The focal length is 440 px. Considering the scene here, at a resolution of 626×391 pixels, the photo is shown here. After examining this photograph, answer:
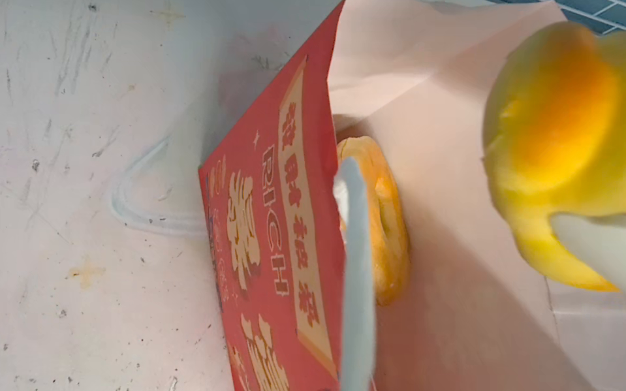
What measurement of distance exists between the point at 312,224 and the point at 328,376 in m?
0.047

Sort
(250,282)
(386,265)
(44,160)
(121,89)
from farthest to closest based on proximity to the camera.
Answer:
(121,89) > (44,160) > (386,265) > (250,282)

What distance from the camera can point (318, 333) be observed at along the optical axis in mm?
157

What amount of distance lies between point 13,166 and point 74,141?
0.140ft

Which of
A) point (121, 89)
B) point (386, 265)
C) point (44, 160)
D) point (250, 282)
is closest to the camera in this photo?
point (250, 282)

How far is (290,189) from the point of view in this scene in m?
0.171

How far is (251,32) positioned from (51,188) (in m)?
0.213

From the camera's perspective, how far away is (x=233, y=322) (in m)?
0.320

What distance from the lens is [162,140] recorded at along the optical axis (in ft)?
1.253

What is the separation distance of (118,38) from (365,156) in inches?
9.49

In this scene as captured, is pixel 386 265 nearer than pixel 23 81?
Yes

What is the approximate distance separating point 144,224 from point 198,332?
92mm

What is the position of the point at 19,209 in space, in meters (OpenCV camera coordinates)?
(-0.216, 0.007, 0.340)

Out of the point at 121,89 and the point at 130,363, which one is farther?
the point at 121,89

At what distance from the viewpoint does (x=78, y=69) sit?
366mm

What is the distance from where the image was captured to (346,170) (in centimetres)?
12.9

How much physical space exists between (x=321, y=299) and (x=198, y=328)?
25.2 centimetres

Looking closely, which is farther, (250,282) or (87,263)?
(87,263)

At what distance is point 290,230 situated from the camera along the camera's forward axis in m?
0.175

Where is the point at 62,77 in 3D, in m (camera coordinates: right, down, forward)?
(-0.202, -0.091, 0.361)

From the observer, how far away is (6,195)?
13.29 inches

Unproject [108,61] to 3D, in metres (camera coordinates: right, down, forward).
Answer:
(-0.174, -0.108, 0.375)

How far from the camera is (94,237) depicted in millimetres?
354
